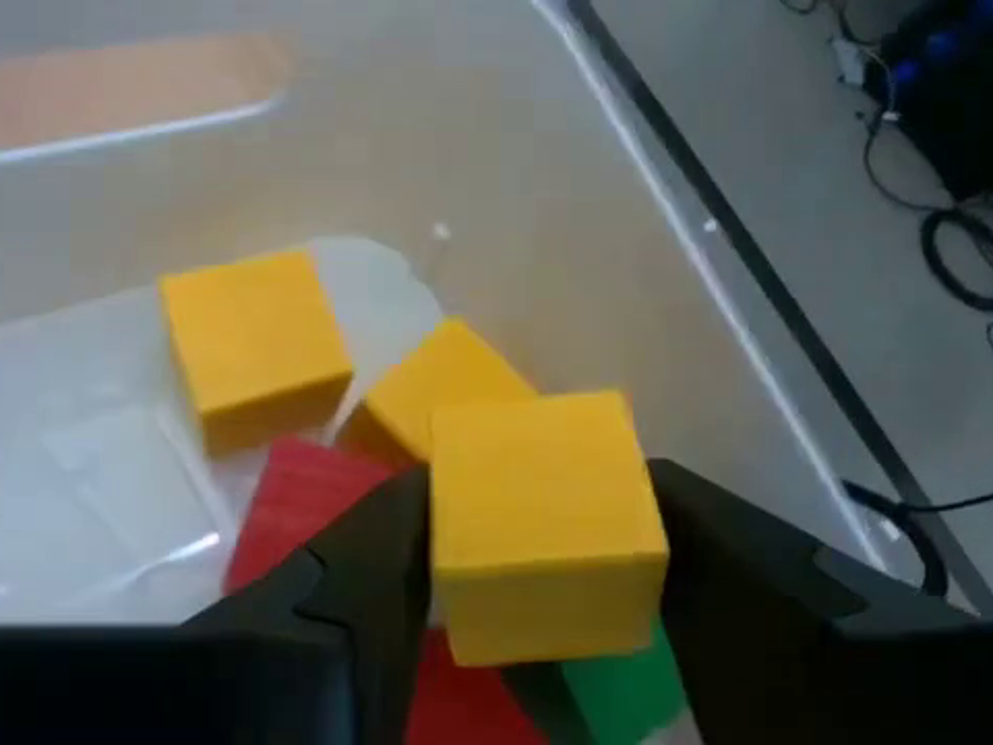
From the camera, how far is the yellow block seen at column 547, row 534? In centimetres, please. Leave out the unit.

8.5

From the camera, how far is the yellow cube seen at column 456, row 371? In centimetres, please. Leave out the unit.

14.0

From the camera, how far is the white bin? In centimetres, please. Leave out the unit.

14.1

